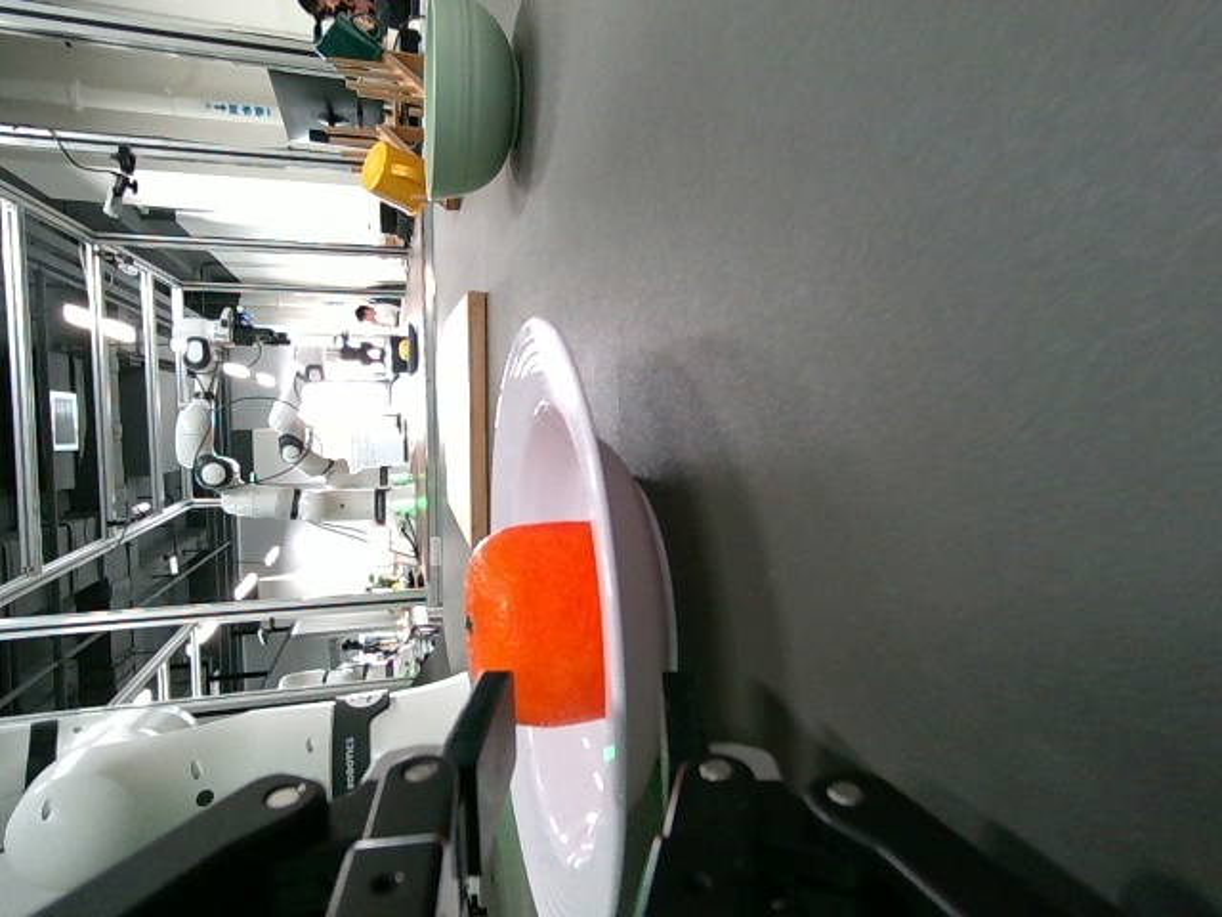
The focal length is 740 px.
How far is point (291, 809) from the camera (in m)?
0.106
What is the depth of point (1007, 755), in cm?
10.6
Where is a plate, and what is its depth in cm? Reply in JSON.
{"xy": [579, 774], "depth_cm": 27.5}
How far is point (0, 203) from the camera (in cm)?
214.8
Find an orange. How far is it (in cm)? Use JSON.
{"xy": [531, 574], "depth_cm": 20.0}
